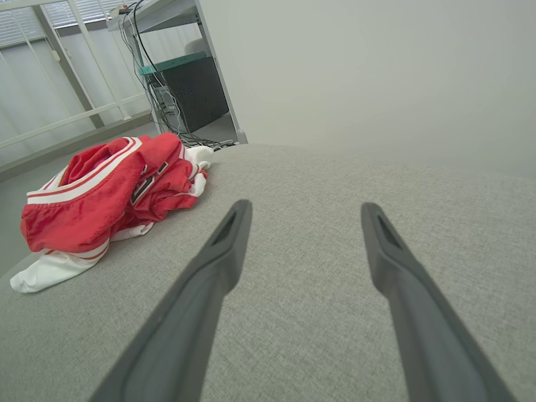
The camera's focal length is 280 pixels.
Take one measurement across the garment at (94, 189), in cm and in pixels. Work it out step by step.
True size ≈ 12.0 cm
Edge pixels: (74, 155), (124, 239)
Size in pixels = √((124 − 74)² + (239 − 155)²) = 98 px
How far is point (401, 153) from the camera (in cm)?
69.3
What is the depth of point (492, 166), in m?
0.57
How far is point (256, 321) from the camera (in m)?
0.20
